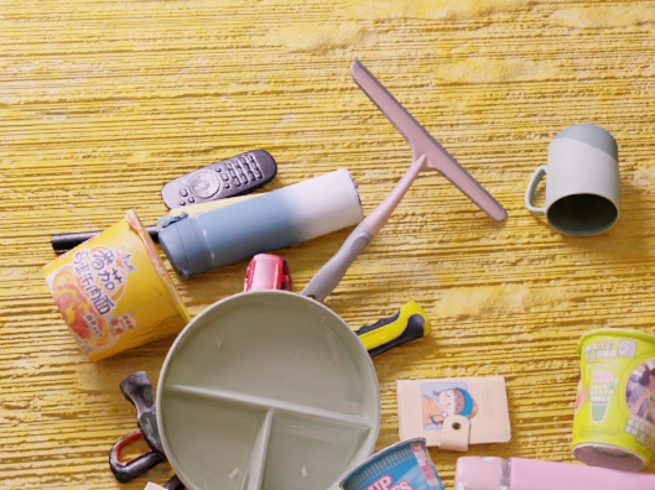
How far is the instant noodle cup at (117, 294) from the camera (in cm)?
116.5
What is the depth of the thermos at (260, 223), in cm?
124.9
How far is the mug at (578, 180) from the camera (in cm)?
130.4
